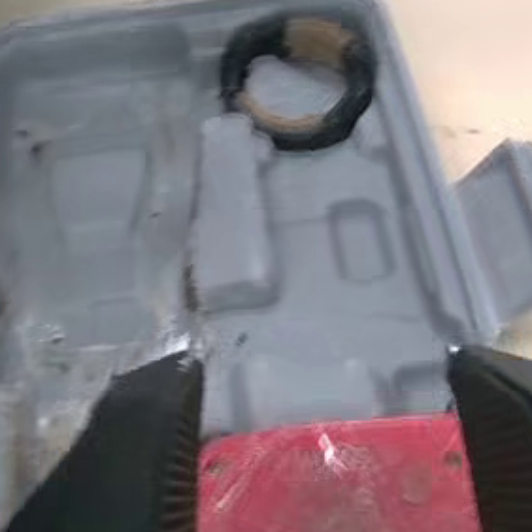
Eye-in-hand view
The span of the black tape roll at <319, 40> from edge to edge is 0.046 m.
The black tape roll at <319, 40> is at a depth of 0.222 m.
